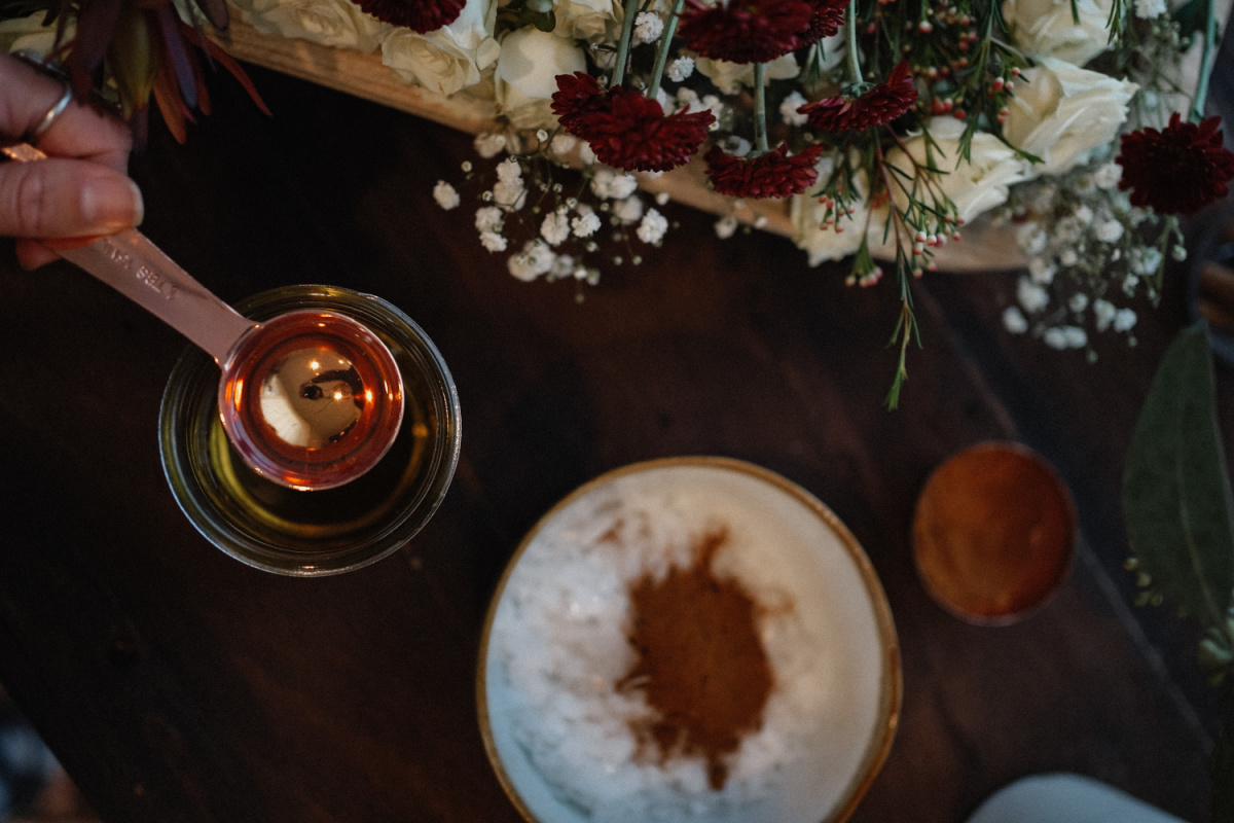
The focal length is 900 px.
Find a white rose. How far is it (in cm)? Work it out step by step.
Location: (968, 174)
Edge pixels: (895, 148), (1024, 179)
Span in the image = √((1024 − 895)² + (179 − 148)²) = 133 px
Actual span ≈ 4.2 cm
Distance from the camera = focal length × actual span / span in the image = 900 × 4.2 / 133 = 28.4 cm
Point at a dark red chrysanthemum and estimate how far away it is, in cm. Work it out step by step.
Location: (628, 124)
Edge pixels: (553, 99), (697, 149)
Span in the image = √((697 − 553)² + (149 − 99)²) = 152 px
Actual span ≈ 3.9 cm
Distance from the camera = focal length × actual span / span in the image = 900 × 3.9 / 152 = 23.1 cm
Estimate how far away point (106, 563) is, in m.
0.32
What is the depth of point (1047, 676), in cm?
37.4
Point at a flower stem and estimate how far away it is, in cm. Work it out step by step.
Location: (760, 109)
Edge pixels: (760, 63), (760, 153)
Span in the image = 153 − 63 = 90 px
Actual span ≈ 2.5 cm
Distance from the camera = focal length × actual span / span in the image = 900 × 2.5 / 90 = 25.0 cm
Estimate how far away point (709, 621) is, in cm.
34.1
